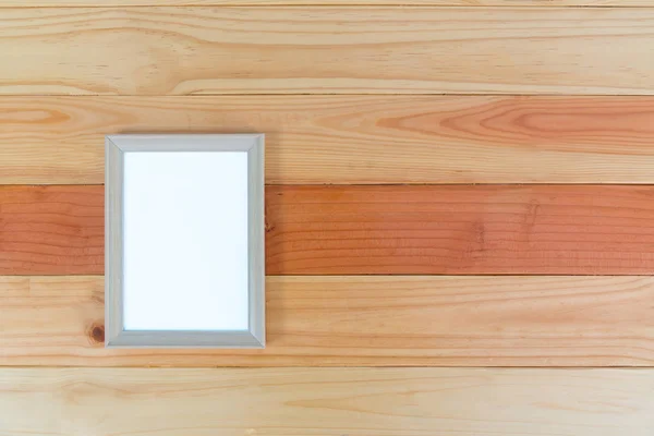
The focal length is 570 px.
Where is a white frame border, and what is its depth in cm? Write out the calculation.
Location: (116, 241)
Endpoints: (179, 134), (185, 346)
Size in pixels = √((185 - 179)² + (346 - 134)²) = 212 px
Physical size ≈ 20.8 cm
Distance = focal length × physical size / size in pixels = 570 × 20.8 / 212 = 55.9 cm
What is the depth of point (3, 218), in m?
0.578
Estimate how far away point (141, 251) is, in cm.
56.4
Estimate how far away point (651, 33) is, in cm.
57.7
